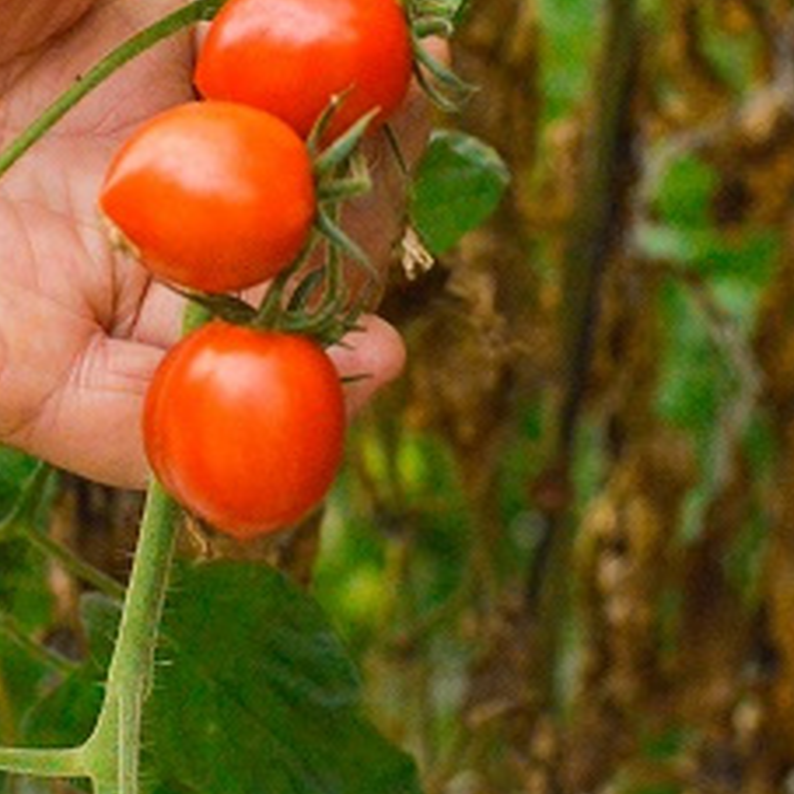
camera range to the tomato cluster (centimetres): 54.1
camera-to-red tomato @ (x=211, y=197) distance (centimetres): 54.0
the ripe tomato @ (x=246, y=428) camera depth (centimetres): 54.8
range to point (x=183, y=662) (centimetres): 65.9
